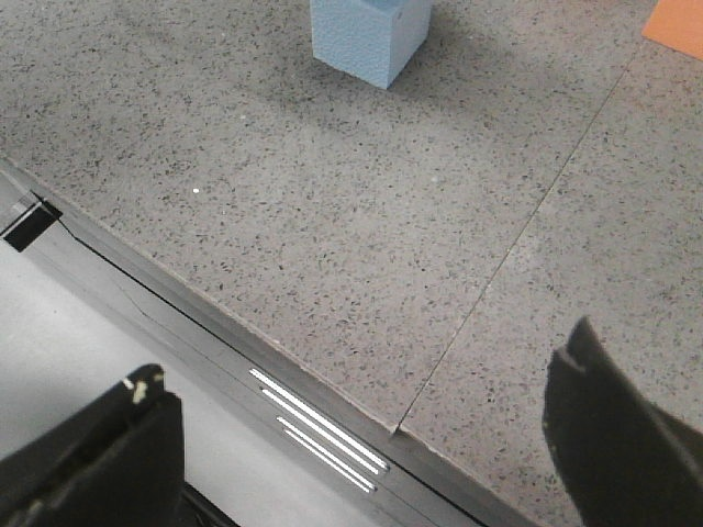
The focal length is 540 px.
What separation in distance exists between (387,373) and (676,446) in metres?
0.209

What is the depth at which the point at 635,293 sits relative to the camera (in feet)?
0.997

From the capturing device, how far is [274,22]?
1.323ft

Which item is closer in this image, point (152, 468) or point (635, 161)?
point (152, 468)

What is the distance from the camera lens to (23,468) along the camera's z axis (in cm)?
7.6

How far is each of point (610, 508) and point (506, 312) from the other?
21.2 centimetres

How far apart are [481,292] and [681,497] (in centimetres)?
23.5

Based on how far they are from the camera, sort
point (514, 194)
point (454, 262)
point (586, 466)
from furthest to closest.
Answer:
point (514, 194) → point (454, 262) → point (586, 466)

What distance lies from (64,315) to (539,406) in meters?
1.147

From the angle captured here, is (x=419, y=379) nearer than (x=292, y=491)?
Yes

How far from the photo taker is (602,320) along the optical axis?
296 mm

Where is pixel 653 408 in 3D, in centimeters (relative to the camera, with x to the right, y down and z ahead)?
(5.0, 2.6, 8.9)

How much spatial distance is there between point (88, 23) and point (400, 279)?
30.1cm

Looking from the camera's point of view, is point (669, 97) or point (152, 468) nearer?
point (152, 468)

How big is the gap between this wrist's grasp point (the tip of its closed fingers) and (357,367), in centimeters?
16.9

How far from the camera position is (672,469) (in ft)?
0.240

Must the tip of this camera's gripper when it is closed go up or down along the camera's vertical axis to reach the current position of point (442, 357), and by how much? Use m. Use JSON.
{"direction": "down", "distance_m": 0.024}

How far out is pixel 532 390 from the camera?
0.912ft

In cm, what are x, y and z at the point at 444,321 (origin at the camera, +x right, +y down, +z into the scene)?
(5.3, 3.8, 29.5)

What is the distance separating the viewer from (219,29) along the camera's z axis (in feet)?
1.311

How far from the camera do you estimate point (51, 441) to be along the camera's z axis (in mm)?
83

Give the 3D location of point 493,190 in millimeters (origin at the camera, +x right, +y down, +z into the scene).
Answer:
(90, -37, 335)

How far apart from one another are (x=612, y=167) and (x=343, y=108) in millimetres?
177

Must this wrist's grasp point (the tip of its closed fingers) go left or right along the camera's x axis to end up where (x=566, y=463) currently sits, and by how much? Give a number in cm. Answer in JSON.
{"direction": "right", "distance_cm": 3.9}

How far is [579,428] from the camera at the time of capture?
0.328ft

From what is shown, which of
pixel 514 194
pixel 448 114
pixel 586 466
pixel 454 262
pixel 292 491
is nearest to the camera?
pixel 586 466

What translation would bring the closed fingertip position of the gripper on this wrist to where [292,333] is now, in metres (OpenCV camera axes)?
(-0.033, 0.012, 0.175)
